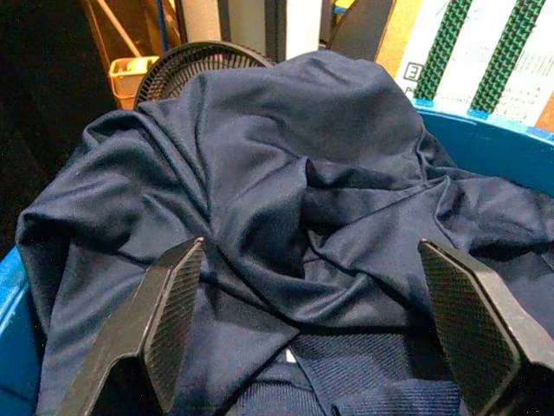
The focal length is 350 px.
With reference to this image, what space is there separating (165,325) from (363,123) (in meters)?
0.15

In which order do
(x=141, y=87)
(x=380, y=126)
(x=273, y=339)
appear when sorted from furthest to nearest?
(x=141, y=87), (x=380, y=126), (x=273, y=339)

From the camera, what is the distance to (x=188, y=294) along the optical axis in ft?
0.30

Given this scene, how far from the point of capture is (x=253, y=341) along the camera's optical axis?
131mm

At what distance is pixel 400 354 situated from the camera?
133mm

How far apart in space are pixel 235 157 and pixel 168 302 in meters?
0.08

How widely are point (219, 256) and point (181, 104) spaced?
0.08 metres

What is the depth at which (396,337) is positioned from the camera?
13.9 centimetres

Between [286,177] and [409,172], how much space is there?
78 mm

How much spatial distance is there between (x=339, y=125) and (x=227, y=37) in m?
0.84

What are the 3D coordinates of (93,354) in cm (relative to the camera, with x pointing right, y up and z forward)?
(-3.5, -2.9, 6.6)

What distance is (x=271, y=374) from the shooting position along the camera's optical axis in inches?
4.92

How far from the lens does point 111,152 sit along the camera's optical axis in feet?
0.47

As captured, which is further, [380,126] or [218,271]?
[380,126]

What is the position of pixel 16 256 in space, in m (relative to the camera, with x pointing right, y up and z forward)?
(-0.099, -0.020, 0.132)

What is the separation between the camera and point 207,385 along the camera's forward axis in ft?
0.40

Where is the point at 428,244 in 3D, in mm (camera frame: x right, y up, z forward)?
(46, -12, 106)

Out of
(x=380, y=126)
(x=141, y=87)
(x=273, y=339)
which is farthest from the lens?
(x=141, y=87)

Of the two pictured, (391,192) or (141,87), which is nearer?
(391,192)

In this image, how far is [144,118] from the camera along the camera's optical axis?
15.9 centimetres

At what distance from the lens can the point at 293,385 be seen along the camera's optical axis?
12.4cm

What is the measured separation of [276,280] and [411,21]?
280mm

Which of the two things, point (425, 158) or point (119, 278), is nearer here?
point (119, 278)
